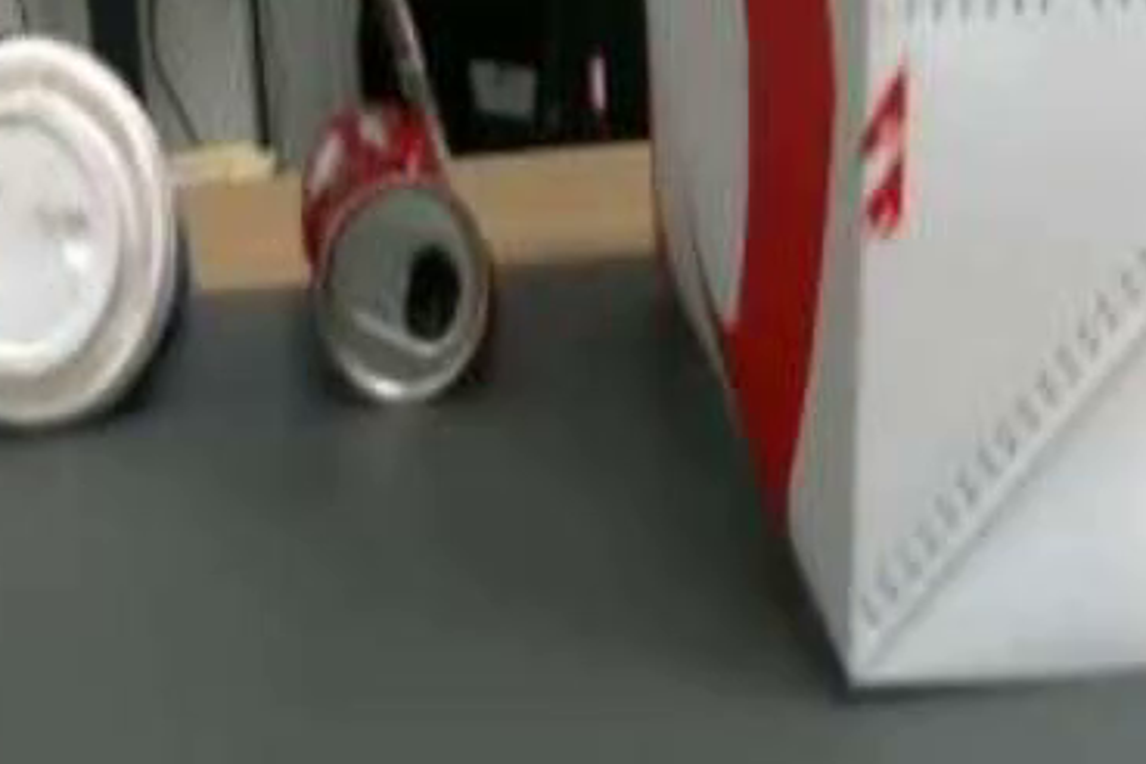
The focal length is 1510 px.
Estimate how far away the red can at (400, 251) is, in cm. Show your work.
Actual size ≈ 5.3 cm
Opposite edges: (310, 265), (482, 240)
Size in pixels = √((482 − 310)² + (265 − 240)²) = 174 px
Distance from the camera = focal length × actual size / size in pixels = 1510 × 5.3 / 174 = 46.0 cm
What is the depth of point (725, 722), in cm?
27.9
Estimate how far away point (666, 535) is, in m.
0.356
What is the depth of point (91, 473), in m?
0.436
